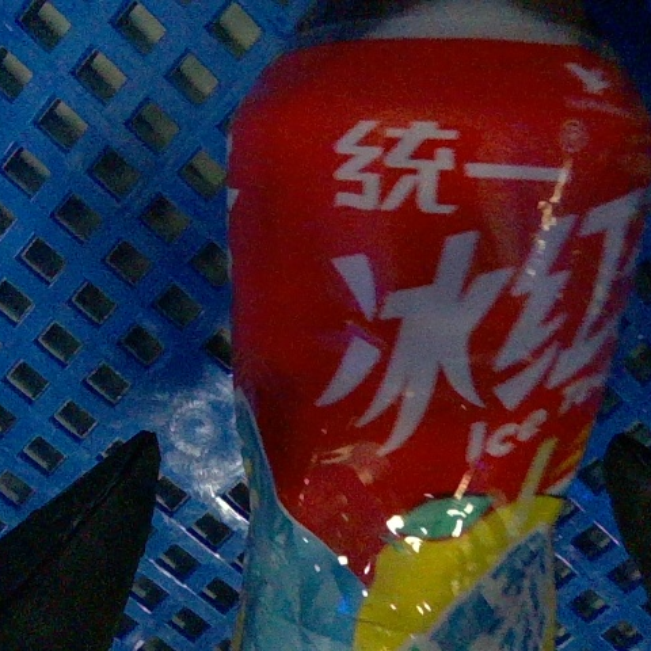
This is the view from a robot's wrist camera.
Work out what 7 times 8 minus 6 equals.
It equals 50

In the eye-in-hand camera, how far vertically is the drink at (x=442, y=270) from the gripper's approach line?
Up by 46 mm.

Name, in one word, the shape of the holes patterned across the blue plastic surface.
Square

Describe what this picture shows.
A bottle of iced tea with a red, blue and yellow label sits in a blue perforated plastic crate, with dark gripper fingers at either side.

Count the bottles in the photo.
There is one bottle.

